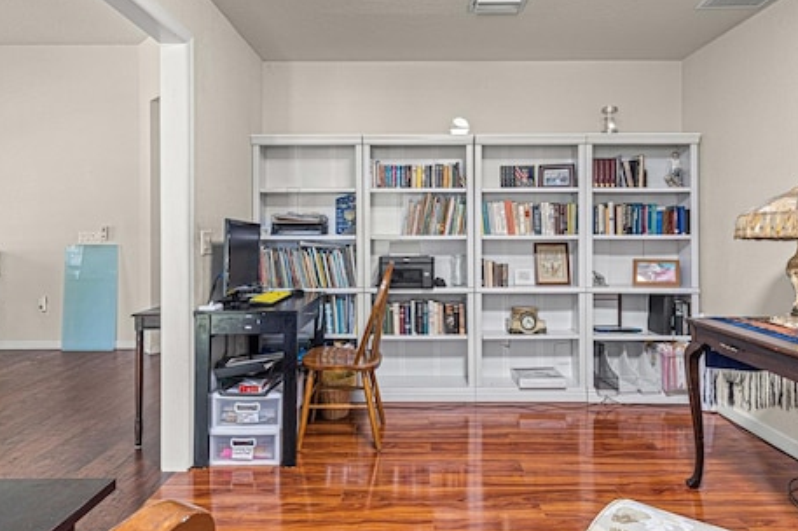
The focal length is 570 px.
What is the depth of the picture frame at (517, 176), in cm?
401.6
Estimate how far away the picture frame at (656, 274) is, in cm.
400.4
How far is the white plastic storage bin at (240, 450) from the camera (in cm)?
283.4
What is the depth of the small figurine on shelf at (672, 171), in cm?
404.7
